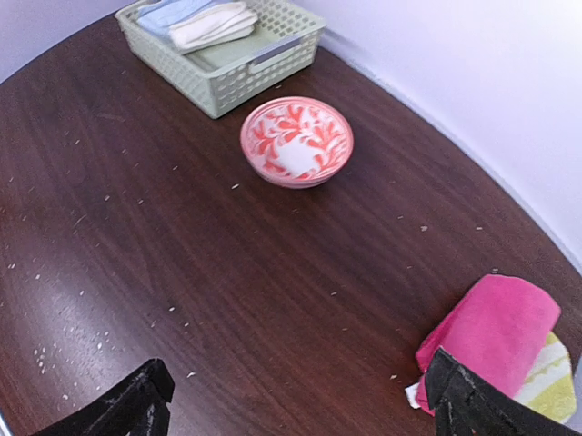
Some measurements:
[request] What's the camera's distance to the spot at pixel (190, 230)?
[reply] 32 centimetres
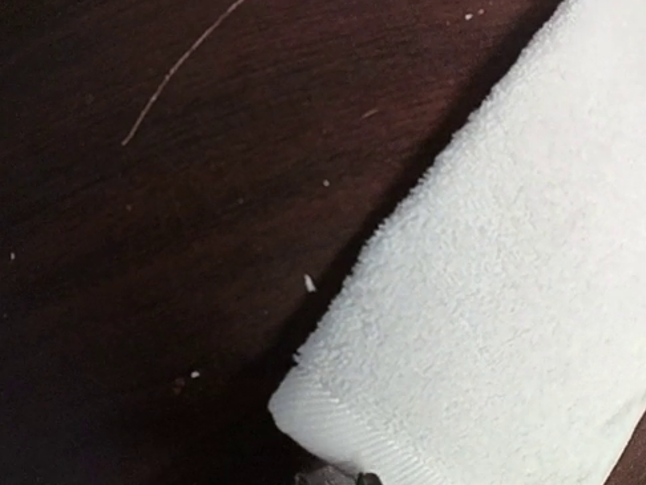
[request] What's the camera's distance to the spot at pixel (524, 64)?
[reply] 12 centimetres
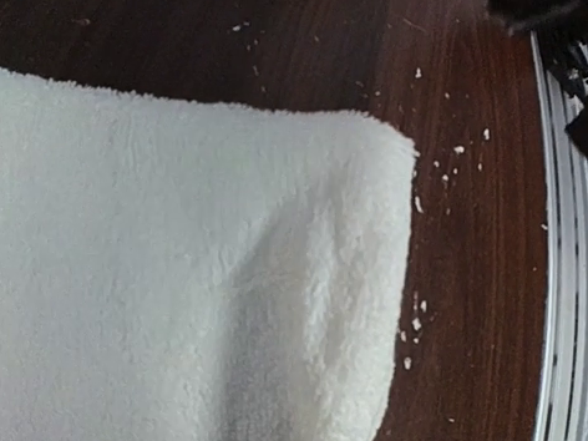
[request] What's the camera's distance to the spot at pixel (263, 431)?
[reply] 9 centimetres
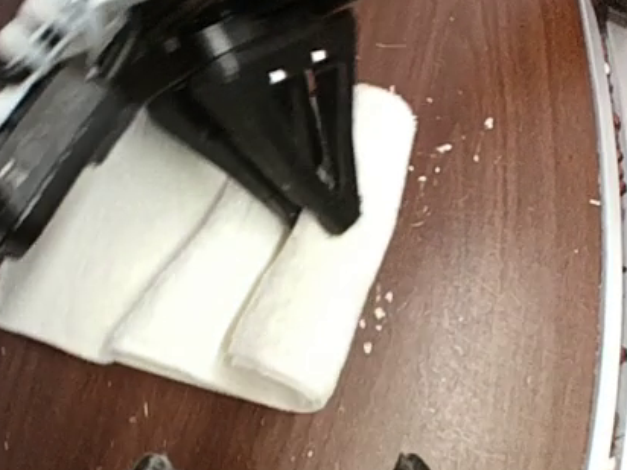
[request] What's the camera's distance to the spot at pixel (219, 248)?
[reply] 19 centimetres
